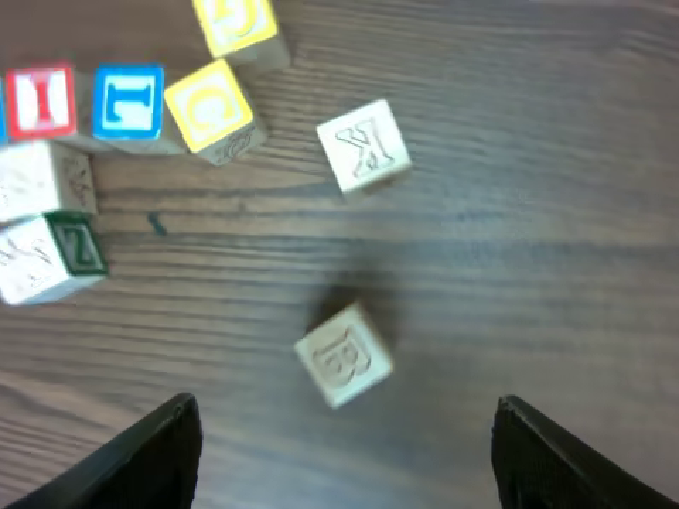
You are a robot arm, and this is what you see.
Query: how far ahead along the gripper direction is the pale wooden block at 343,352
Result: Along the gripper's pointing direction, the pale wooden block at 343,352 lies ahead of the fingertips by 77 millimetres.
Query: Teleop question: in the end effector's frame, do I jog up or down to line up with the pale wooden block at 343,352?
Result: For pointing at the pale wooden block at 343,352, the required vertical shift in the end effector's frame is down.
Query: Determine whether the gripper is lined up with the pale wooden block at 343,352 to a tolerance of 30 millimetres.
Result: No
